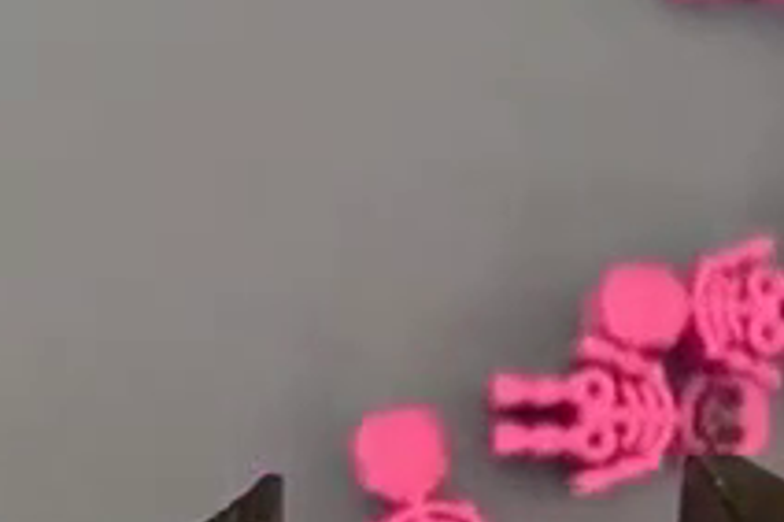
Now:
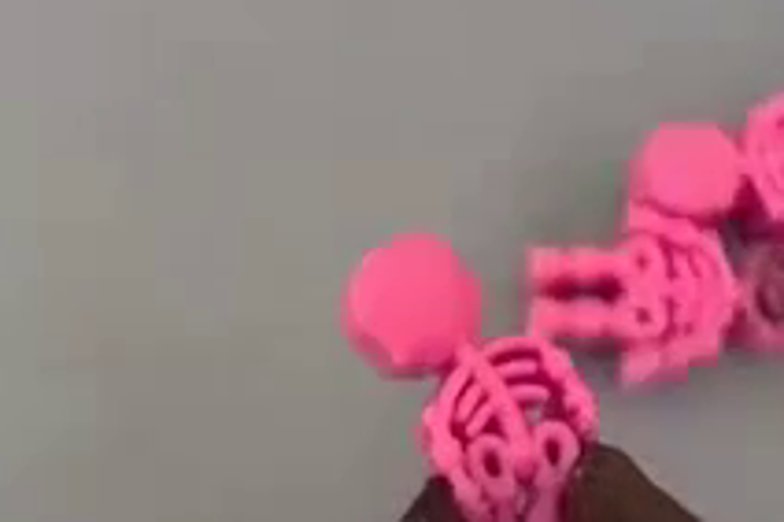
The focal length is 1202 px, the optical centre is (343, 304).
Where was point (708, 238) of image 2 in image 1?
[653, 368]
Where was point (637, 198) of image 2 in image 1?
[592, 327]
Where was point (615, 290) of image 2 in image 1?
[571, 415]
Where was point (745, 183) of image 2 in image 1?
[689, 323]
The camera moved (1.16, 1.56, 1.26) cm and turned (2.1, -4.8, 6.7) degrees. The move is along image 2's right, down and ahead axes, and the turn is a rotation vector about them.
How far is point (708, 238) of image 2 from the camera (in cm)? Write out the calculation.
Same point in image 1: (653, 368)
Lens distortion: small
Corrected for the turn = (653, 368) rotated by (-2.1, 4.8, -6.7) degrees = (772, 371)
Disparity in y = 371 - 238 = 133 px
Pixels from centre = 371 - 304 = 67 px
Depth = (focal length · move down - pixels from centre · move ahead) / disparity = (1202 · 1.56 - 67 · 1.26) / 133 = (1875.12 - 84.42) / 133 = 1790.7 / 133 = 13.5 cm
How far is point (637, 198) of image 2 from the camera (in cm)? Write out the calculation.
Same point in image 1: (592, 327)
Lens distortion: small
Corrected for the turn = (592, 327) rotated by (-2.1, 4.8, -6.7) degrees = (703, 336)
Disparity in y = 336 - 198 = 138 px
Pixels from centre = 336 - 304 = 32 px
Depth = (focal length · move down - pixels from centre · move ahead) / disparity = (1202 · 1.56 - 32 · 1.26) / 138 = (1875.12 - 40.32) / 138 = 1834.8 / 138 = 13.3 cm
